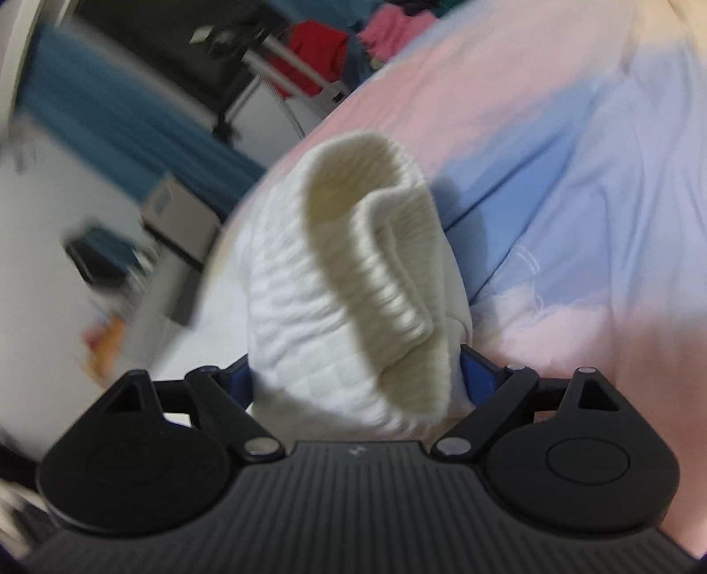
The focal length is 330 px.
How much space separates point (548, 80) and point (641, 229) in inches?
7.43

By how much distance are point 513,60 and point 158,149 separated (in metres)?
2.021

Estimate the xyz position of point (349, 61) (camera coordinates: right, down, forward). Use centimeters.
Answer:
(-5.0, -95.3, 120.9)

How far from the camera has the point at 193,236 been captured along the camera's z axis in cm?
142.7

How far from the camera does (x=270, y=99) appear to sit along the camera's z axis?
157.0cm

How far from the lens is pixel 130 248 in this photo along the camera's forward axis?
1.690 metres

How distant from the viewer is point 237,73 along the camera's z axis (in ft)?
4.884

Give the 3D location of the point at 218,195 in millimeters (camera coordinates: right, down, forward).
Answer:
(-892, -528, 1892)

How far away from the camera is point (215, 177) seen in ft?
5.894

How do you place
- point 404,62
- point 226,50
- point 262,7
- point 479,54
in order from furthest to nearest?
point 262,7, point 226,50, point 404,62, point 479,54

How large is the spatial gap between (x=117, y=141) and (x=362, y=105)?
195.7 cm

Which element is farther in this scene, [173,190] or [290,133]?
[290,133]

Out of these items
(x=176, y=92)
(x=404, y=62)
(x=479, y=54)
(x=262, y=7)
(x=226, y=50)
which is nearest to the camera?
(x=479, y=54)

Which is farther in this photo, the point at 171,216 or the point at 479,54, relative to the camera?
the point at 171,216

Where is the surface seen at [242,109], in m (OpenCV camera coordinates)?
(-0.671, -0.966, 1.603)

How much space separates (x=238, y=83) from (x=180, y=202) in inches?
29.86

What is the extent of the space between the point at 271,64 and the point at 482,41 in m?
1.107

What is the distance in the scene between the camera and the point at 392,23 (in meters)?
1.038

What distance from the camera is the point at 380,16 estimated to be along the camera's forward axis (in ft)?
3.514

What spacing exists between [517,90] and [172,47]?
2.007m

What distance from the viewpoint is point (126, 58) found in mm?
1282

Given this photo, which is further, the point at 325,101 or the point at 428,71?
the point at 325,101

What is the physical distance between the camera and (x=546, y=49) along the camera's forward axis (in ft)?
0.766
